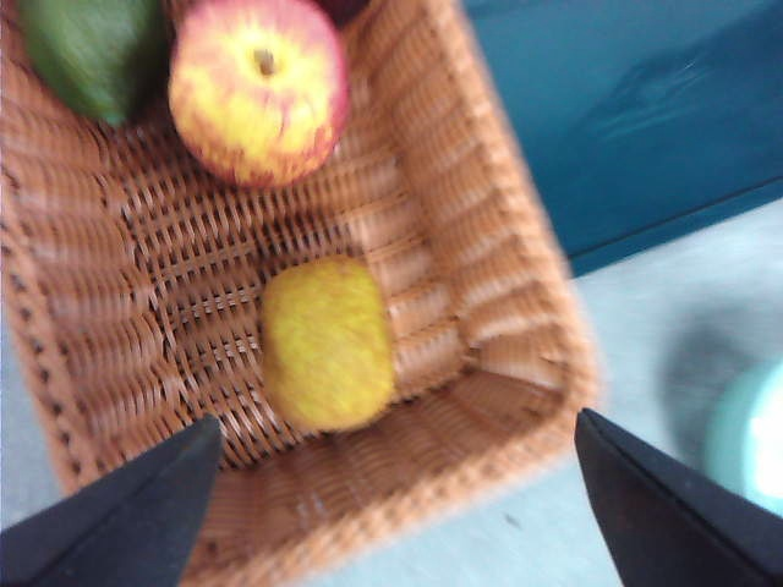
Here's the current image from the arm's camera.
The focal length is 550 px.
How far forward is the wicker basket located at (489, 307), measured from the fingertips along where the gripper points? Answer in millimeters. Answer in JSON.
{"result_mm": 128}
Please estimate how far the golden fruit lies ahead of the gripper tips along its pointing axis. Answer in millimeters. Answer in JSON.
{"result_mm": 86}
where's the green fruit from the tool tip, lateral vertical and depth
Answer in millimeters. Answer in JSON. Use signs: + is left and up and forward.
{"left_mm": 121, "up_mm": 84, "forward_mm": 127}
